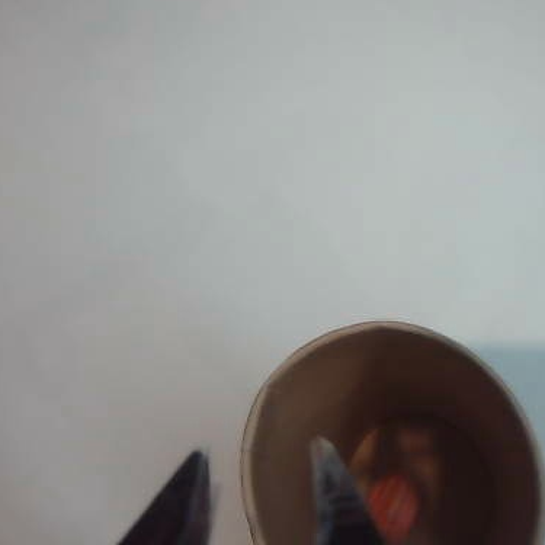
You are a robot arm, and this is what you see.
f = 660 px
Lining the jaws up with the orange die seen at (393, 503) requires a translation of 31 mm to the right and 136 mm down.
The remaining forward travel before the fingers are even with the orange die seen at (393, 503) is 82 mm.
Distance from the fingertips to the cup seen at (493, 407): 98 mm.
